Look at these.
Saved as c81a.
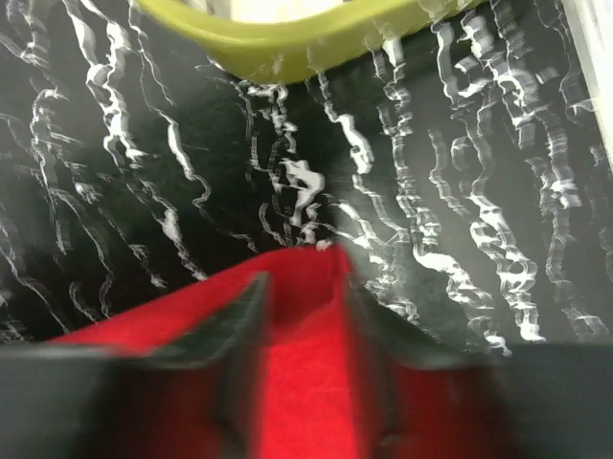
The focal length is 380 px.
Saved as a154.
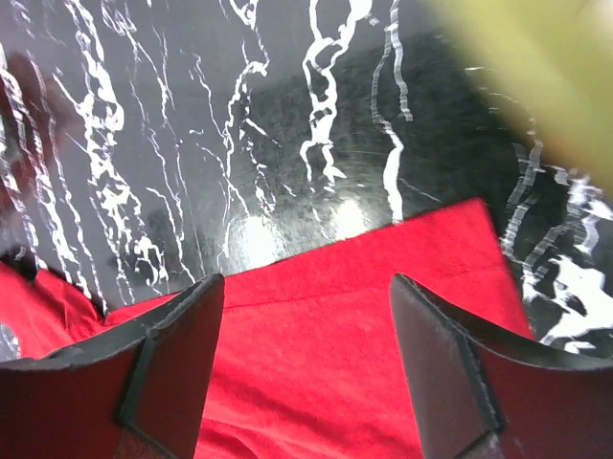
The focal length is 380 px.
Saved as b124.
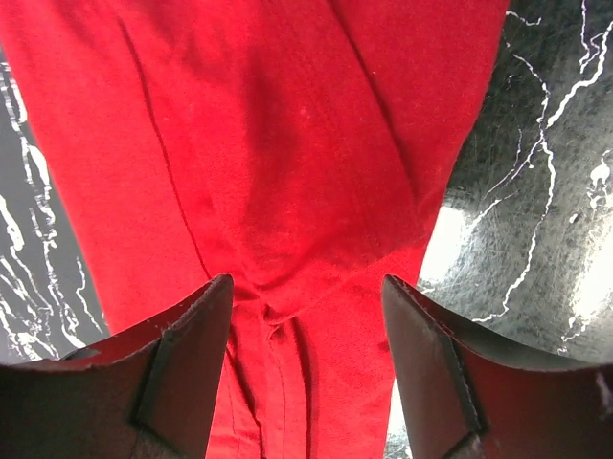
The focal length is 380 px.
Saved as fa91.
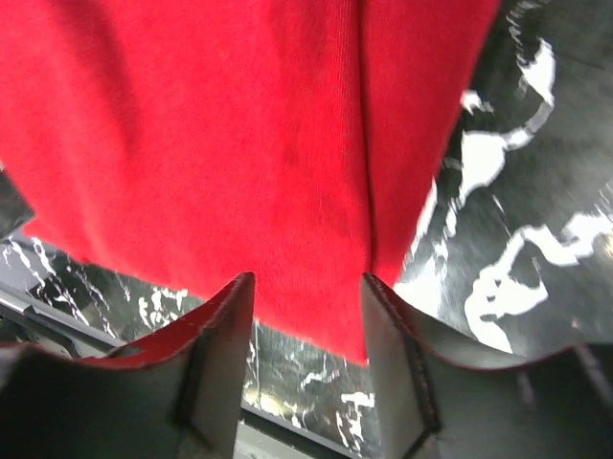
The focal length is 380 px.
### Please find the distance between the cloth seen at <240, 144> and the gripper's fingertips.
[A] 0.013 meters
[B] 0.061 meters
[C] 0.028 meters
B

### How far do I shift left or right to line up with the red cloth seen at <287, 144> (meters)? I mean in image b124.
left: 0.008 meters

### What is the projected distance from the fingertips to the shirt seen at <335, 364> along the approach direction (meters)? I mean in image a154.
0.018 meters

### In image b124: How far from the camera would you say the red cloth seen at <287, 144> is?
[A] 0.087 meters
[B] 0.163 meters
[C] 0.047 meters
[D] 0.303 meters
B

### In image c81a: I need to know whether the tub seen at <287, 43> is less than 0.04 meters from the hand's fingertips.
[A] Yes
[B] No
B

